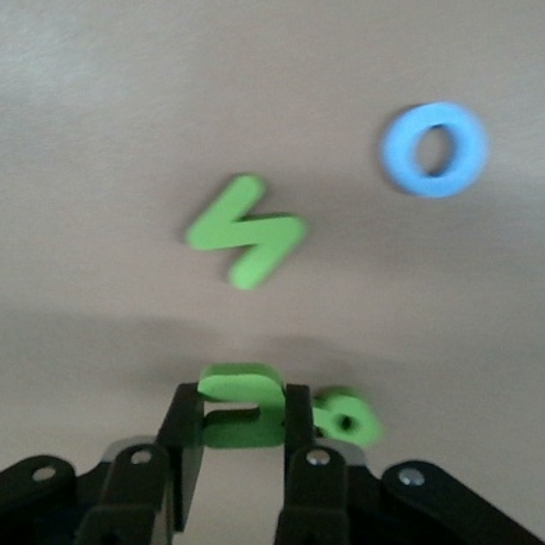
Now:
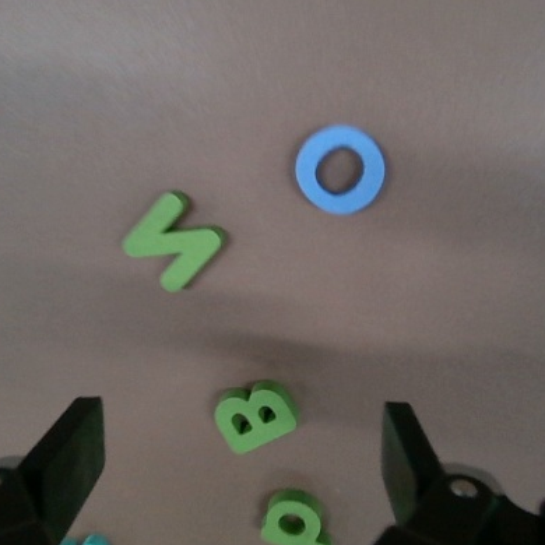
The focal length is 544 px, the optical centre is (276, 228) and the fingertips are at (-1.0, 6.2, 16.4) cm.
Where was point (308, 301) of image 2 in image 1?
[392, 295]
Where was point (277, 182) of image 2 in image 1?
[365, 164]
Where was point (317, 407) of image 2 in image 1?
[396, 412]
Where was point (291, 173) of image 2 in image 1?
[381, 154]
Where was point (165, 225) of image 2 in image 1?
[238, 213]
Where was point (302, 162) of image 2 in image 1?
[394, 142]
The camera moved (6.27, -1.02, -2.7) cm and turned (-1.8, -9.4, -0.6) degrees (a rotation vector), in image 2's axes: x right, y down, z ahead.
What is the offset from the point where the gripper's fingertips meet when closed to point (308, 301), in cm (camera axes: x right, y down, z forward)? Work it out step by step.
Same point in image 1: (392, 295)
Lens distortion: small
With the camera's turn undone = (392, 295) rotated by (1.8, 9.4, 0.6) degrees = (488, 282)
Shift in x = 488 - 308 = 180 px
Pixels from centre = 488 - 276 = 212 px
Depth = (focal length · move right - pixels from centre · move ahead) / shift = (544 · 6.27 - 212 · (-2.7)) / 180 = (3410.88 - (-572.4)) / 180 = 3983.28 / 180 = 22.1 cm
Right of the camera = (x - centre x) · depth / focal length = (308 - 276) · 22.1 / 544 = 1.3 cm
Down from the camera = (y - centre y) · depth / focal length = (301 - 228) · 22.1 / 544 = 3.0 cm
From the fingertips = (right, down, depth) - fingertips = (1.3, 3.0, 22.1) - (-1.0, 6.2, 16.4) = (2.3, -3.2, 5.7) cm
Is that point where the fingertips would close? no
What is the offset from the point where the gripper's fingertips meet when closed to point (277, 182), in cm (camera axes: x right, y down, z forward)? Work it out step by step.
Same point in image 1: (365, 164)
Lens distortion: small
With the camera's turn undone = (365, 164) rotated by (1.8, 9.4, 0.6) degrees = (461, 145)
Shift in x = 461 - 277 = 184 px
Pixels from centre = 461 - 276 = 185 px
Depth = (focal length · move right - pixels from centre · move ahead) / shift = (544 · 6.27 - 185 · (-2.7)) / 184 = (3410.88 - (-499.5)) / 184 = 3910.38 / 184 = 21.3 cm
Right of the camera = (x - centre x) · depth / focal length = (277 - 276) · 21.3 / 544 = 0.0 cm
Down from the camera = (y - centre y) · depth / focal length = (182 - 228) · 21.3 / 544 = -1.8 cm
From the fingertips = (right, down, depth) - fingertips = (0.0, -1.8, 21.3) - (-1.0, 6.2, 16.4) = (1.0, -8.0, 4.9) cm
Is that point where the fingertips would close? no
